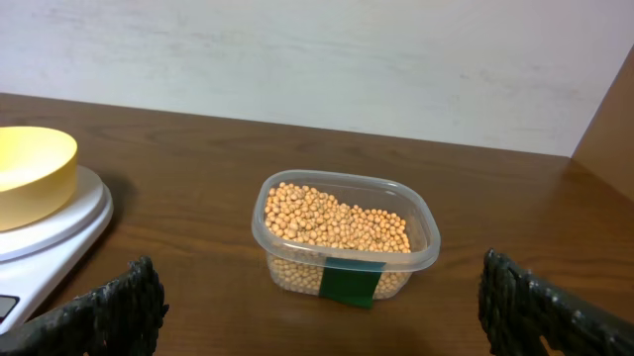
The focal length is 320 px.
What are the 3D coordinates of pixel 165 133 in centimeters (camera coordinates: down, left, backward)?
(-7.1, 24.7, -53.4)

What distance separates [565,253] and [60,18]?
2.643 ft

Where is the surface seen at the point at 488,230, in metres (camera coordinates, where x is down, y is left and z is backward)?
(0.071, -0.228, -0.417)

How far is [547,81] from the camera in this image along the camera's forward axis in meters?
0.595

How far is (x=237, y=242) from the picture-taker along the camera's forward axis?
1.104 ft

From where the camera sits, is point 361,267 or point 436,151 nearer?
point 361,267

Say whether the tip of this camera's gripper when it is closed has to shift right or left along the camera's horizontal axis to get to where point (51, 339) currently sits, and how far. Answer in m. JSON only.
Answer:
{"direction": "left", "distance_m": 0.049}

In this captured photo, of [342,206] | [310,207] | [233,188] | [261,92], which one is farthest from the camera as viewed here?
[261,92]

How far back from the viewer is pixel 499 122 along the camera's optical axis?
633mm

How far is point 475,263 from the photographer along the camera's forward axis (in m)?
0.356

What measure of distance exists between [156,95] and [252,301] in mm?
453

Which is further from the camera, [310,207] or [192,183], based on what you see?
[192,183]

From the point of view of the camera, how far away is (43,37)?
1.714 ft

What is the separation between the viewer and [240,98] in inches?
22.99

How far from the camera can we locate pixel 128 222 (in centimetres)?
34.6

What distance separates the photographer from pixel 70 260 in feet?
0.889

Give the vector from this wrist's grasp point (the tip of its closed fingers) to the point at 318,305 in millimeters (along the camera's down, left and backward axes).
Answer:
(78, -4, -186)

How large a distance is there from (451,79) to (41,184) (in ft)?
1.974

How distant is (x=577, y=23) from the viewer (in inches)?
21.54

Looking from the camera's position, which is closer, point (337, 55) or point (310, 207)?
point (310, 207)

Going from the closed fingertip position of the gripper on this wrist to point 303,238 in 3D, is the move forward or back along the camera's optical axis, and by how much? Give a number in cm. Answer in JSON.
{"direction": "forward", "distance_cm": 16.3}

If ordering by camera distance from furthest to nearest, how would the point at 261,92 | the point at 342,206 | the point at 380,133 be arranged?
the point at 380,133 > the point at 261,92 > the point at 342,206

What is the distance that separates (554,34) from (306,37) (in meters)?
0.431

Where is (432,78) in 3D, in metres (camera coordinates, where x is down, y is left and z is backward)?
(-0.178, -0.215, -0.581)

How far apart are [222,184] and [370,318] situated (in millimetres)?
251

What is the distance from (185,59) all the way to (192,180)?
24.3cm

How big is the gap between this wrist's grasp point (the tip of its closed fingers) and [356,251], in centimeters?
15.6
